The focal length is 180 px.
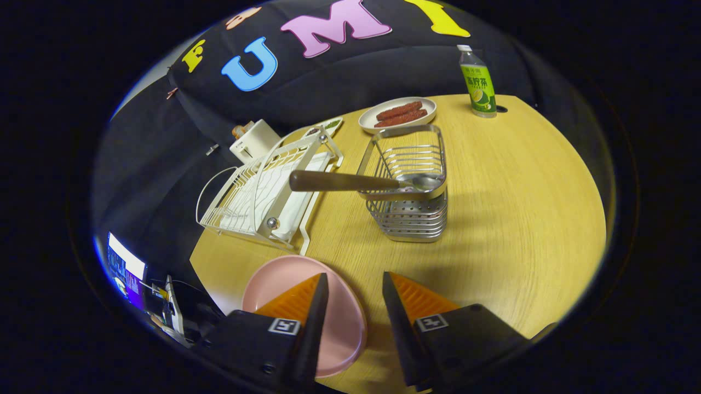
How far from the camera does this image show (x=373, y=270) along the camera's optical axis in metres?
0.192

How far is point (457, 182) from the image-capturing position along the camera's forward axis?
21.8 cm

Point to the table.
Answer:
(520,219)

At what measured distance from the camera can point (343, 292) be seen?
0.165m

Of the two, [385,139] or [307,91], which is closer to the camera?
[385,139]

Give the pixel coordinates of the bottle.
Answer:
(478,82)

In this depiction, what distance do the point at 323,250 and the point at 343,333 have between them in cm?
13.4

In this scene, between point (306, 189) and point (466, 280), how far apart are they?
174 mm

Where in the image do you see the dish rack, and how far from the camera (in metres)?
(263,191), 0.454 metres

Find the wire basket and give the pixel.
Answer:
(411,202)

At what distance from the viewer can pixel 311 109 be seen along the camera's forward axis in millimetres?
613

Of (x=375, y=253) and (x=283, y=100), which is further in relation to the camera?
(x=283, y=100)

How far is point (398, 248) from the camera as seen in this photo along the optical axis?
0.198 metres

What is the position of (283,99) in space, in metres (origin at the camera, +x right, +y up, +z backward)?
(-0.296, 0.499, -0.576)

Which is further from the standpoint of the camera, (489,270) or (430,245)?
(430,245)

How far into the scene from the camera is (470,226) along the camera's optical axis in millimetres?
173

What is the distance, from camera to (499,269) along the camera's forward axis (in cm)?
12.6

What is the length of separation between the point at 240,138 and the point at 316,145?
386 millimetres

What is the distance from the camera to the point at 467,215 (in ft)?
0.599

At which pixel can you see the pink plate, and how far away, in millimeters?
(342, 323), 149 millimeters

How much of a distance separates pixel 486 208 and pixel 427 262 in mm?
105

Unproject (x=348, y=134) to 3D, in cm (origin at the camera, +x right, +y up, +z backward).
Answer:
(-1.9, 21.6, -45.2)
